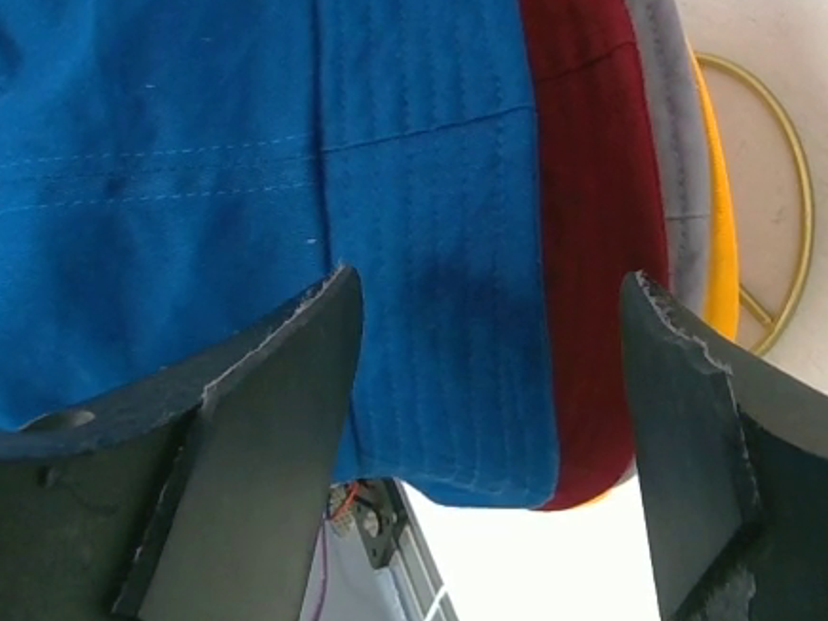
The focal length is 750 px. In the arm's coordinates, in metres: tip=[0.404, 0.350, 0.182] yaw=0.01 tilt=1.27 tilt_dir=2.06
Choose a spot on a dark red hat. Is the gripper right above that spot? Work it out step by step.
Dark red hat: at (602, 209)
Spot straight below the gripper: (535, 286)
Gap right in the image ~ 0.002 m
Gap up in the image ~ 0.017 m
Image right, in the arm's axes = (cos(yaw), sin(yaw)) = (cos(0.01), sin(0.01)) = (1.000, 0.010)
Image up, in the arm's axes = (-sin(yaw), cos(yaw)) = (-0.010, 1.000)
Move = gap right * image right + gap up * image up = 0.002 * (1.000, 0.010) + 0.017 * (-0.010, 1.000) = (0.002, 0.017) m
Target = tip + move = (0.404, 0.350) + (0.002, 0.017) = (0.406, 0.367) m
Length of the move = sqrt(0.002**2 + 0.017**2) = 0.017 m
Lined up (within 0.02 m)? 0.017 < 0.02, so yes
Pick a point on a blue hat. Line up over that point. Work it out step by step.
Blue hat: at (175, 116)
Spot straight below the gripper: (535, 286)
Gap right in the image ~ -0.047 m
Gap up in the image ~ 0.036 m
Image right, in the arm's axes = (cos(yaw), sin(yaw)) = (cos(0.01), sin(0.01)) = (1.000, 0.010)
Image up, in the arm's axes = (-sin(yaw), cos(yaw)) = (-0.010, 1.000)
Move = gap right * image right + gap up * image up = -0.047 * (1.000, 0.010) + 0.036 * (-0.010, 1.000) = (-0.047, 0.036) m
Target = tip + move = (0.404, 0.350) + (-0.047, 0.036) = (0.357, 0.386) m
Length of the move = sqrt((-0.047)**2 + 0.036**2) = 0.059 m
Lined up before moving (within 0.02 m)? 0.059 >= 0.02, so no
